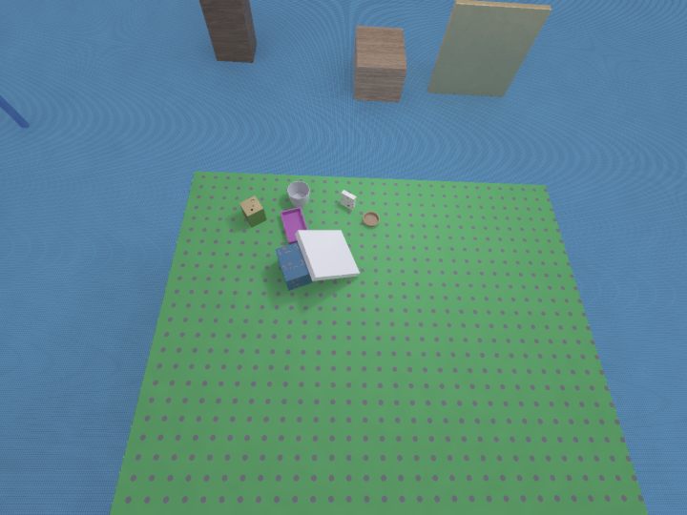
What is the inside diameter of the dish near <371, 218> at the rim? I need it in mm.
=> 52 millimeters
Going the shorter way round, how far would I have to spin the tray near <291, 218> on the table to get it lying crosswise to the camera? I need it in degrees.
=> 72 deg
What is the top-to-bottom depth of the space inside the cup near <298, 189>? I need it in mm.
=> 58 millimeters
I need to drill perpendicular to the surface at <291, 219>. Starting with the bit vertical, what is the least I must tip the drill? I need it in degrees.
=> 0 deg
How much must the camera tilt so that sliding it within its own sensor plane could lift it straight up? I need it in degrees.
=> 64 deg
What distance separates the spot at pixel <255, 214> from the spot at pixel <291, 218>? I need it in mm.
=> 127 millimeters
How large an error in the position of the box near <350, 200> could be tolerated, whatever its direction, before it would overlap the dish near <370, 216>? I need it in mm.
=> 46 millimeters
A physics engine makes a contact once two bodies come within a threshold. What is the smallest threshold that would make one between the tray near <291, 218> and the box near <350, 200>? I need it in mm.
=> 142 millimeters
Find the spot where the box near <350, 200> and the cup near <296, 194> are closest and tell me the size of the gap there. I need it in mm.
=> 108 millimeters
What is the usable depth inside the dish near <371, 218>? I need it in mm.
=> 13 millimeters
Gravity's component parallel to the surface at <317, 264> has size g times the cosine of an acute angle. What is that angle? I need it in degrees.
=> 61 deg
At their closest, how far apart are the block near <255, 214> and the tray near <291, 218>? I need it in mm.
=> 50 millimeters
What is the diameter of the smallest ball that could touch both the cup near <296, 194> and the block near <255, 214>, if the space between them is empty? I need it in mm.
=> 100 millimeters
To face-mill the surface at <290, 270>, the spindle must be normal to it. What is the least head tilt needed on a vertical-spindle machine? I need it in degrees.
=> 0 deg
